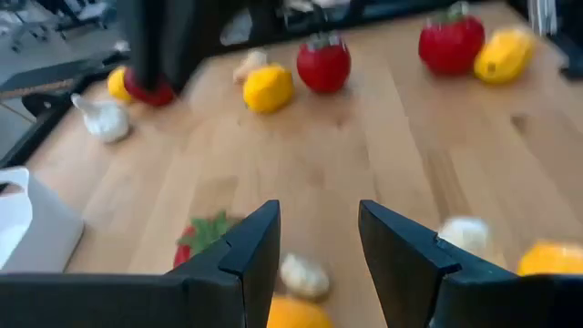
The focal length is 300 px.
* **offset from gripper axis to the red fruit at column 324, row 55:** Right: 1.0 inches and up: 2.4 inches
* **pre-approach end effector alignment for the whitish garlic bulb at column 304, row 277:** Left: 0.1 inches and down: 3.4 inches
* **gripper-frame offset to the white basket at column 41, row 226:** Left: 9.6 inches, down: 3.5 inches and forward: 5.4 inches
